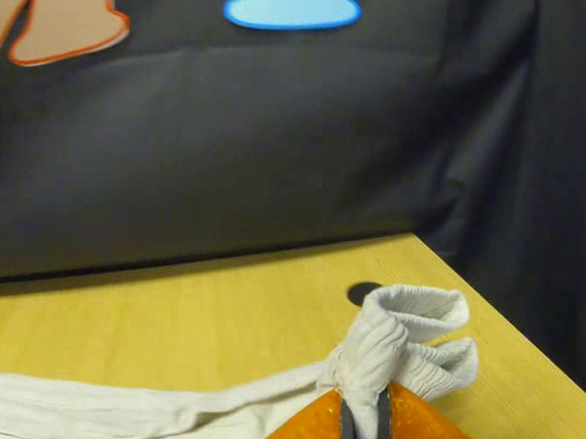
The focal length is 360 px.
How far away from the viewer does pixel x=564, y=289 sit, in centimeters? Roughly 47.0 cm from the viewpoint.
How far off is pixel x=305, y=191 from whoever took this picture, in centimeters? About 47.6 cm.
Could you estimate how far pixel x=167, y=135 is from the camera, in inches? 14.8 in or so.
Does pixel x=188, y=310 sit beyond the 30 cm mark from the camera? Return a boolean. True
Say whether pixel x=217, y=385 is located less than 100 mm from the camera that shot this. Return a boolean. False
